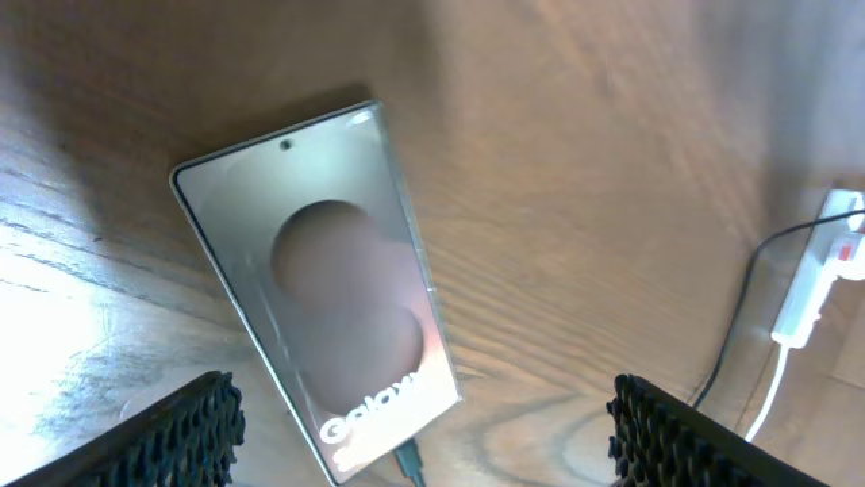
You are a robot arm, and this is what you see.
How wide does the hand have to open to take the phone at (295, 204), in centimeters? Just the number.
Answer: 7.8
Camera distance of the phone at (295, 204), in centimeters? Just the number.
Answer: 16.0
